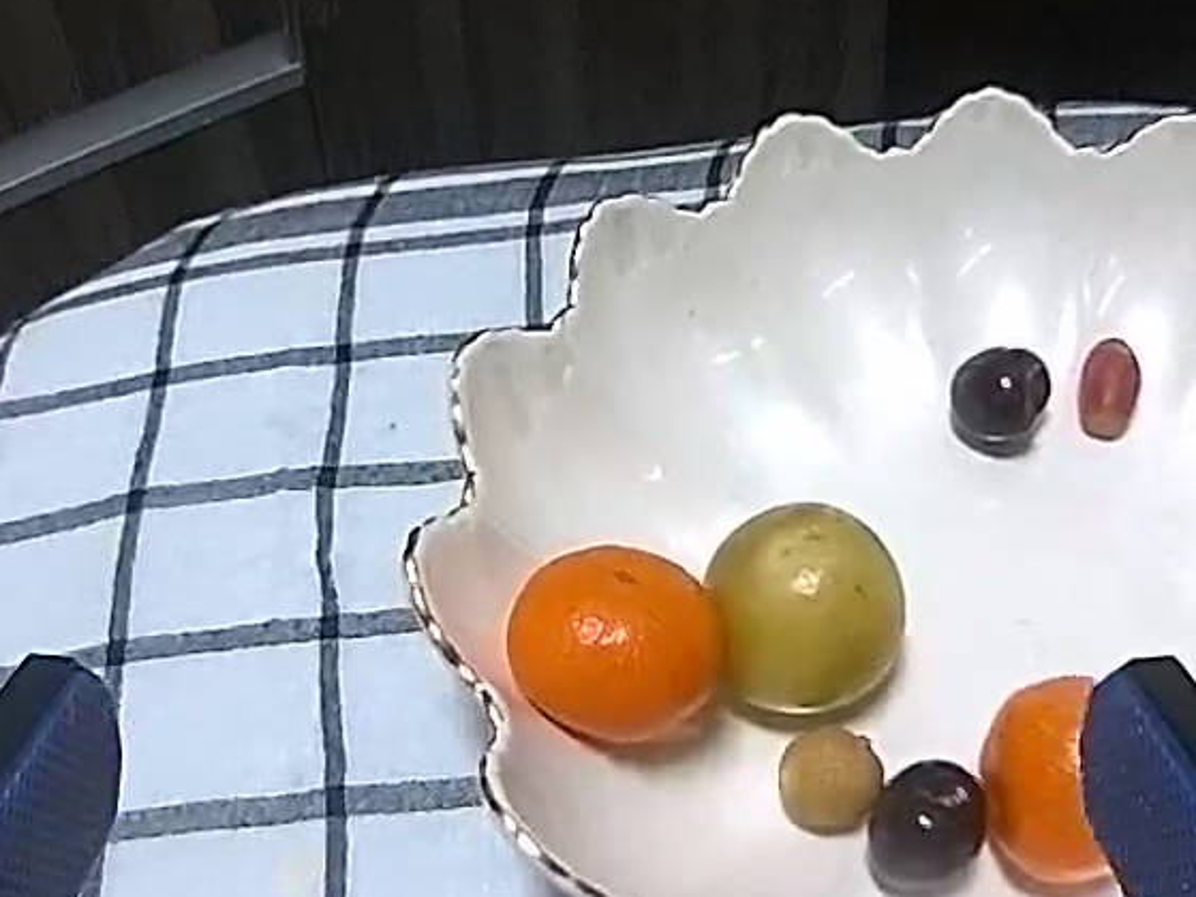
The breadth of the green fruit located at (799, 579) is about 41 mm.
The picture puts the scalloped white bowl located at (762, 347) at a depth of 369 mm.
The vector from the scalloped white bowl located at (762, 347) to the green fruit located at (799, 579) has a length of 100 mm.
